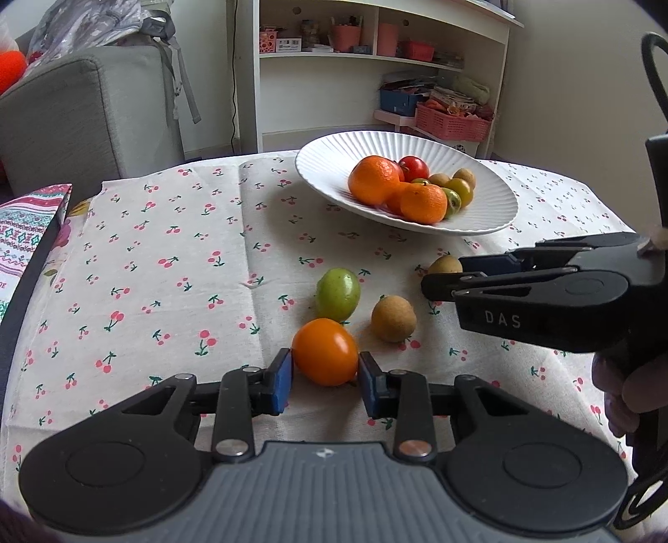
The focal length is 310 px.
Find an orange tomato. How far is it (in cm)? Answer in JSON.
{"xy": [323, 349], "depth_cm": 14.1}
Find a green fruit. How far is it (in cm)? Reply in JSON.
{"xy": [337, 291], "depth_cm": 18.2}
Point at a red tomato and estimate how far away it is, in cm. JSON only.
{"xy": [413, 168], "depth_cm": 28.0}
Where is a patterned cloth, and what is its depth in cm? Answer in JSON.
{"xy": [196, 268], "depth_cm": 22.2}
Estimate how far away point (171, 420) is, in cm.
6.7
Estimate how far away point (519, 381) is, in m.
0.161
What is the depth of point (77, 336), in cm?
16.9
